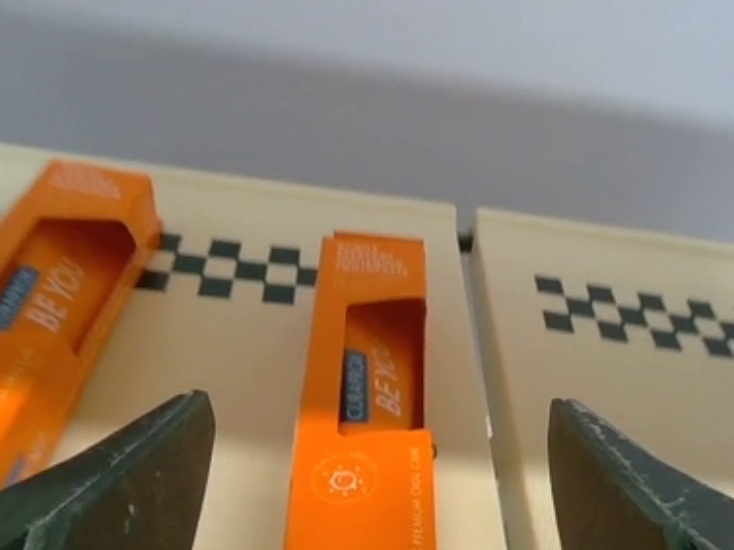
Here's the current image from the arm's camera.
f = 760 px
Q: What's the as-the-crow-flies distance from the surface at (311, 18) to the surface at (265, 529), in cm? Leave out the unit.
A: 30.7
Q: How far off is the surface at (307, 428) from the surface at (540, 331), in cm? Leave out the unit.
A: 13.5
Q: Work out how far the surface at (641, 451) is from the camera's viewpoint. Answer in cm. Leave out the unit.
A: 11.0
Q: Depth check: which is nearer the camera, the surface at (356, 70) or the surface at (540, 331)?
A: surface at (540, 331)
Q: Measure the surface at (641, 451) to the surface at (241, 416), straight line. Answer in cm. Leave out the unit.
A: 15.9
Q: Quick one: depth of the surface at (307, 428), in cm? Leave out the unit.
A: 19.9
Q: What's the camera's distance to the surface at (311, 18), in cm? Leave out the unit.
A: 43.1
Q: How far into the scene is the surface at (241, 416), counting from the camera, in cm? Leave out the unit.
A: 24.5
